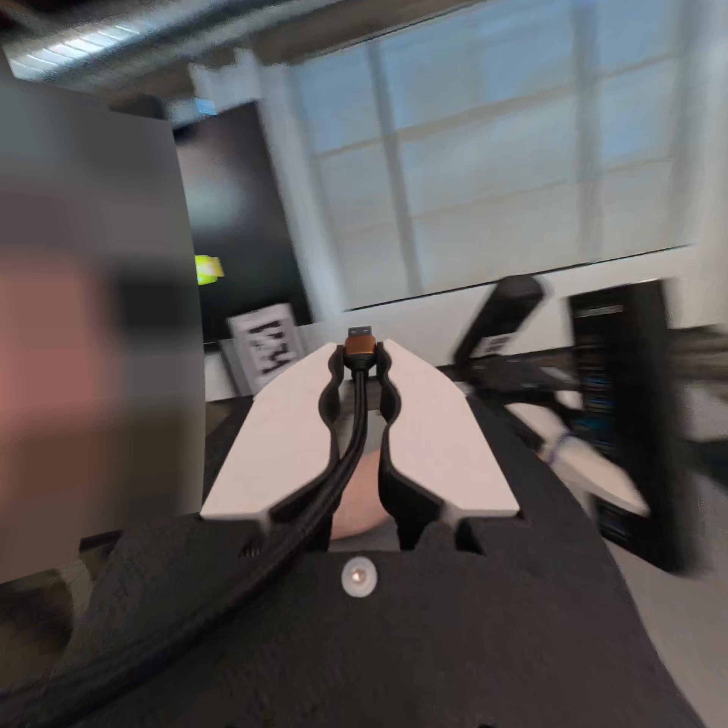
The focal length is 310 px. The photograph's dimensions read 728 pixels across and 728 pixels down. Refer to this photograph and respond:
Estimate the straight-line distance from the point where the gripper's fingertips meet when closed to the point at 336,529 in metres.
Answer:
0.390

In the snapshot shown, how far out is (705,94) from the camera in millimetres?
2245

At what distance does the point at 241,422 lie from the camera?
8.6 centimetres

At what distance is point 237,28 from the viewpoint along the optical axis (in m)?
1.933

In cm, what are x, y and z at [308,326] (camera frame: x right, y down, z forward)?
(-51.4, -34.8, 284.3)

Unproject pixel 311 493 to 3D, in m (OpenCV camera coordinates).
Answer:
(-0.012, 0.029, 0.069)

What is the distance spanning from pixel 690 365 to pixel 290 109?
3631 millimetres

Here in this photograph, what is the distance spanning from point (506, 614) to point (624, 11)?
387.0 cm

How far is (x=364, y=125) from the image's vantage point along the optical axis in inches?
102.22

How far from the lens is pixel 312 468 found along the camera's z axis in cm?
7.3

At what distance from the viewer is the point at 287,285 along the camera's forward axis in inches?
58.97

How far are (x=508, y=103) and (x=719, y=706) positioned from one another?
335.1 centimetres

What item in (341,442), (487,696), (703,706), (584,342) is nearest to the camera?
(487,696)

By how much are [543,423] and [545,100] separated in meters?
3.328

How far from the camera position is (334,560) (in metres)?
0.052

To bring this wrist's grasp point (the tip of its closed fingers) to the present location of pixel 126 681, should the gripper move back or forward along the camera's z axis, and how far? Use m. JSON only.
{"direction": "back", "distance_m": 0.105}

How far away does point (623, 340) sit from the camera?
0.568 ft

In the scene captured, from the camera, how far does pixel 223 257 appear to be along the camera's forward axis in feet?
4.912

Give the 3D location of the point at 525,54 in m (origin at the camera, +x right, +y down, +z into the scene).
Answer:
(1.240, -2.379, 2.347)

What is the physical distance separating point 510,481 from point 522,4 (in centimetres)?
365.6

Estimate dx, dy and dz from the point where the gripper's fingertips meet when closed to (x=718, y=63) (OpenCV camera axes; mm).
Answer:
(2540, -2143, 2044)

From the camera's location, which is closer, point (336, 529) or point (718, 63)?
point (336, 529)

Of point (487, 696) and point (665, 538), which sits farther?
point (665, 538)

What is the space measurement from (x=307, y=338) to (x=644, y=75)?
10.925ft

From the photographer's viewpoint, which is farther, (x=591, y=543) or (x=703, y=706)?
(x=703, y=706)

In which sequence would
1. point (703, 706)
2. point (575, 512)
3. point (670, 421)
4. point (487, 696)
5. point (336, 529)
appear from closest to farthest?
point (487, 696) → point (575, 512) → point (670, 421) → point (703, 706) → point (336, 529)

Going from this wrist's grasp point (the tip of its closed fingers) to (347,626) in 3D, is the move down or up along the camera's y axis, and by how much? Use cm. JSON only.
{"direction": "down", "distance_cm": 4.6}
